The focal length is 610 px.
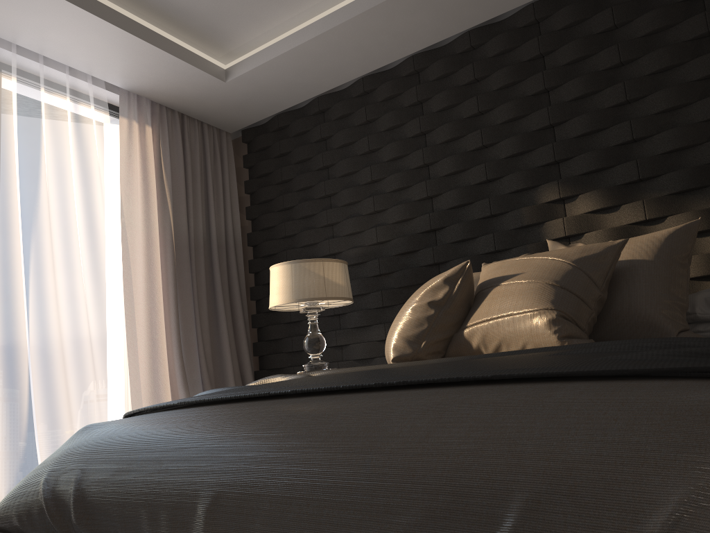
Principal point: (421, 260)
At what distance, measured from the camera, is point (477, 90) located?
3.50 meters

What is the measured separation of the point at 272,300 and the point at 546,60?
1953mm

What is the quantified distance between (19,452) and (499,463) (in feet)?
9.79

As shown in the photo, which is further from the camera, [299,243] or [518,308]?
[299,243]

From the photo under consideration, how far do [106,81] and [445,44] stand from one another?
2.07 m

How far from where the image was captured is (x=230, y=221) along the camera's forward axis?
4457mm

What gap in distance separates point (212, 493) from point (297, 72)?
10.3 ft

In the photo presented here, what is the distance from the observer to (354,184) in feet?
13.0

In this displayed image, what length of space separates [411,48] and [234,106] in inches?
53.5

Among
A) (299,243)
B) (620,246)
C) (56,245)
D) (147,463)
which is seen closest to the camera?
(147,463)

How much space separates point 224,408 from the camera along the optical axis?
4.77 feet

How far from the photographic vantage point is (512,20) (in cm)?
339

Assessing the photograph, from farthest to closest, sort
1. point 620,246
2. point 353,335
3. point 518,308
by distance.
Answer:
1. point 353,335
2. point 620,246
3. point 518,308

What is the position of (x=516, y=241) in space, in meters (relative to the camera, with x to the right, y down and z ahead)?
(0.51, -0.10, 3.26)

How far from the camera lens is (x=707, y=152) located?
9.03 feet

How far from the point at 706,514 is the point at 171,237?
3.75m

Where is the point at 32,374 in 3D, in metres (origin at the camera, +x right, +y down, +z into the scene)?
(-1.99, 0.58, 3.11)

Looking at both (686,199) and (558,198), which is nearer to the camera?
(686,199)

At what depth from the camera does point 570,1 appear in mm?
3207

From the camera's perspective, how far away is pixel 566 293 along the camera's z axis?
80.7 inches

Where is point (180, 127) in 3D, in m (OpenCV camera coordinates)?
(-1.69, -0.93, 4.27)

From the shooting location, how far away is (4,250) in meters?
3.04

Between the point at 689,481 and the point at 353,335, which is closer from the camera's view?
the point at 689,481
